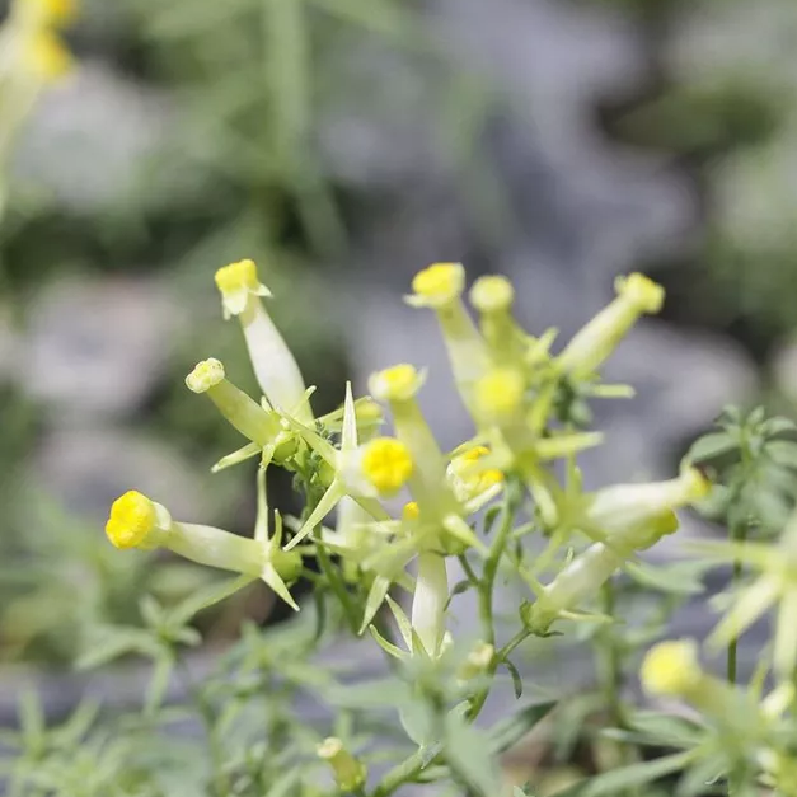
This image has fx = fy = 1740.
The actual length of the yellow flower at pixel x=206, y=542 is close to 2.1 centimetres.
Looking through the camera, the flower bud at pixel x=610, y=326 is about 17.9 centimetres away.
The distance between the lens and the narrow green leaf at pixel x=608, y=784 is 18.4 centimetres.
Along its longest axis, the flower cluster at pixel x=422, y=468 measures 6.0 centimetres.
